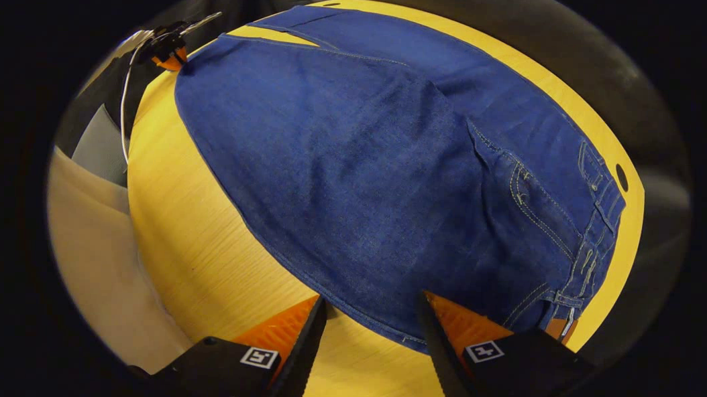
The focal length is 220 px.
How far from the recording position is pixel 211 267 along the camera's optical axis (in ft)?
0.473

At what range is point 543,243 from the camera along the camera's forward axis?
113 mm

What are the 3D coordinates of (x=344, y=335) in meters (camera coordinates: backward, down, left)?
(-0.122, 0.108, 0.008)

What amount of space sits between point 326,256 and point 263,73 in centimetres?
23.9

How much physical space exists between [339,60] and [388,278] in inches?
9.48

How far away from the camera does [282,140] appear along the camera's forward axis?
0.532 ft

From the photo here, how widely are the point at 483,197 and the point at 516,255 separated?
5.5 cm

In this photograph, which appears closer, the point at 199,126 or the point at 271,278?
the point at 271,278

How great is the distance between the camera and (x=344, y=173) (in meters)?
0.148

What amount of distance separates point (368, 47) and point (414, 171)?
196 mm

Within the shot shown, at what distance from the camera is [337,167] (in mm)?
150

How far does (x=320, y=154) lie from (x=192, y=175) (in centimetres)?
14.1

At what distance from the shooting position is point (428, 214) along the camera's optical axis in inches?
5.35

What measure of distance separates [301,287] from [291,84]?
0.682ft

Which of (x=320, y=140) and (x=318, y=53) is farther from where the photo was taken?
(x=318, y=53)

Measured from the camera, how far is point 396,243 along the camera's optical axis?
0.133 m

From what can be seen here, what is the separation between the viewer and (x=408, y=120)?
0.153 meters

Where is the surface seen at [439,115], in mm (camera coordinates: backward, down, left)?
(-152, -77, -68)

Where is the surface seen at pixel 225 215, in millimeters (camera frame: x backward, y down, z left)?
(-154, 15, 105)

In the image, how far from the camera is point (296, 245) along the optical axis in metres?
0.140

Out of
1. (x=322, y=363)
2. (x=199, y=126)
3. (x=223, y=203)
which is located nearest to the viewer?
(x=322, y=363)

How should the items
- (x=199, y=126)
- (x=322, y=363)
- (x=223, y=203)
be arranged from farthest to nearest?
(x=199, y=126) > (x=223, y=203) > (x=322, y=363)
